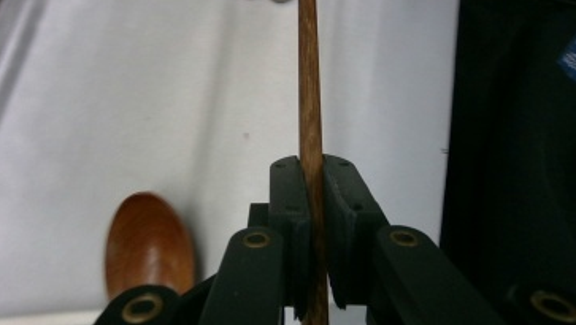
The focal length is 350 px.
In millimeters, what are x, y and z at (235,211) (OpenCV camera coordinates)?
(-27, 25, 174)

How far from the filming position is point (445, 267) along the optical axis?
61 mm

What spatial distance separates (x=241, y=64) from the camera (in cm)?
19.1

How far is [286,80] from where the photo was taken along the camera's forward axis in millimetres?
191

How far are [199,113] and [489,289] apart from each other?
18.8 centimetres

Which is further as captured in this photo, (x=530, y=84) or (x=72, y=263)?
(x=530, y=84)

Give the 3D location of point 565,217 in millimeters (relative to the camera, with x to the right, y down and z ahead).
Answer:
(158, 32, 198)

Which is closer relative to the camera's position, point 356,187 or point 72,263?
point 356,187

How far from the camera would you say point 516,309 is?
0.181 ft

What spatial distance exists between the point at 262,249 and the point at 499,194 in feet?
0.636

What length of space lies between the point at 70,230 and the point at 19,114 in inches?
2.70

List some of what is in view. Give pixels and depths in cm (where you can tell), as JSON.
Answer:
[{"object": "wooden spoon", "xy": [149, 244], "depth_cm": 15.3}, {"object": "chopstick", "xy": [310, 89]}]

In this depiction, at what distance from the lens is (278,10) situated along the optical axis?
0.200 meters

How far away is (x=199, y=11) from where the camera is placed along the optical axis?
0.197m

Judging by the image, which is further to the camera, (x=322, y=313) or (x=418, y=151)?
(x=418, y=151)

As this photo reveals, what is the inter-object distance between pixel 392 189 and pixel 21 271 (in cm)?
18.7

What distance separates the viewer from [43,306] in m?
0.158

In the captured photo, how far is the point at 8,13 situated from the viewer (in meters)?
0.188
